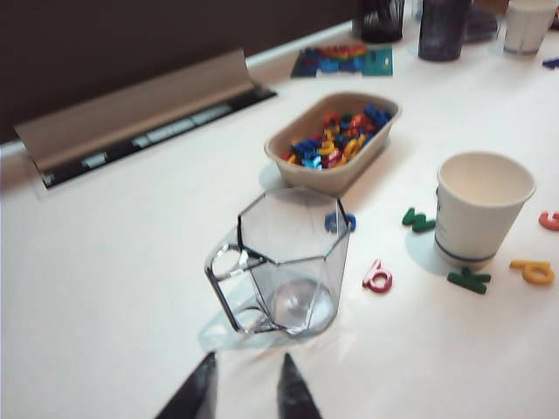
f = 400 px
Is the white paper cup at pixel x=484, y=191 positioned to the left or right of the gripper in this frame?
Confirmed: right.

In the left-right direction, how far is the beige bowl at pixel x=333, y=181 from the fingers?
2.2 inches right, roughly.

How far ahead along the tool axis is the beige bowl from the TCP?
12.8 inches more.

gripper pushed 5 inches where it points... still short of the white paper cup at pixel x=484, y=191?
Yes.

